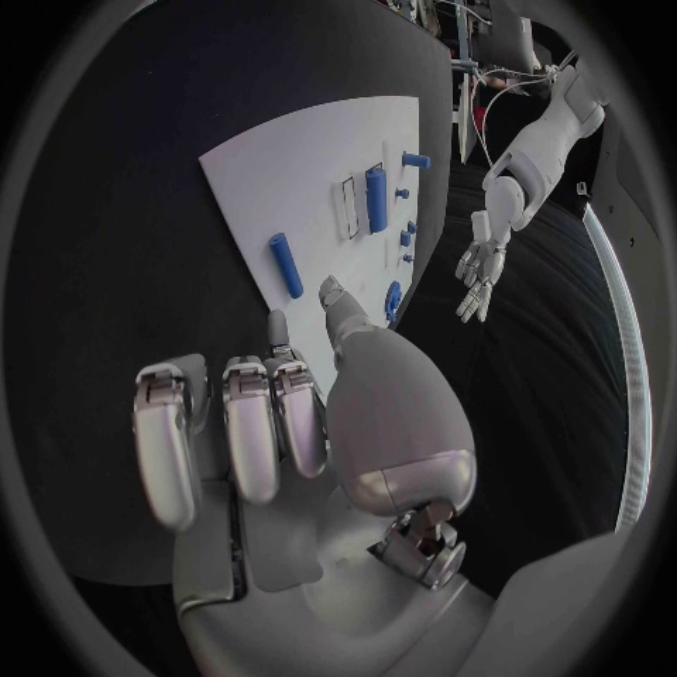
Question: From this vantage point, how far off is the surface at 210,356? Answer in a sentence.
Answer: In camera coordinates, the surface at 210,356 has a depth of 13.8 centimeters.

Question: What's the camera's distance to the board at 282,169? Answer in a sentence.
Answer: Measured from the camera, the board at 282,169 is 12.9 centimeters away.

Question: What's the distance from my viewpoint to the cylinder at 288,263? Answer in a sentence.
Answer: The camera is separated from the cylinder at 288,263 by 14.9 centimeters.

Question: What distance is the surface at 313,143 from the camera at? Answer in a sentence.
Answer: The camera is separated from the surface at 313,143 by 13.8 centimeters.

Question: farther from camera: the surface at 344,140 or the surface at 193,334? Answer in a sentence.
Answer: Between the surface at 193,334 and the surface at 344,140, the one that lies farther from the camera is the surface at 344,140.

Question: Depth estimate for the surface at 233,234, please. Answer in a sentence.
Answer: The surface at 233,234 lies at roughly 11.9 centimeters from the camera.

